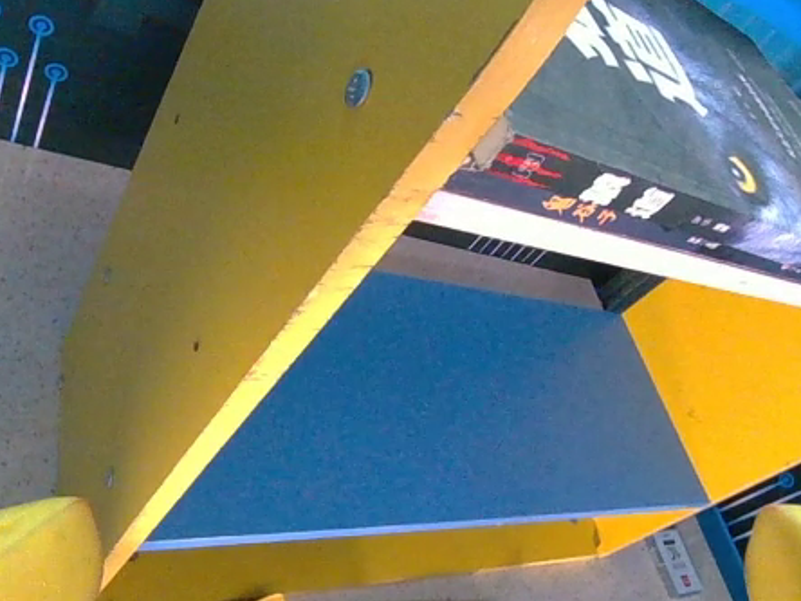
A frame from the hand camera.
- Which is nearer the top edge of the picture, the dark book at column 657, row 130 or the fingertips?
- The dark book at column 657, row 130 is closer to the top edge than the fingertips.
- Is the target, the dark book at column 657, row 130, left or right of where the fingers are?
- Right, that's it.
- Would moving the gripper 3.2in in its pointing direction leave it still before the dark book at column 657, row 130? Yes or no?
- yes
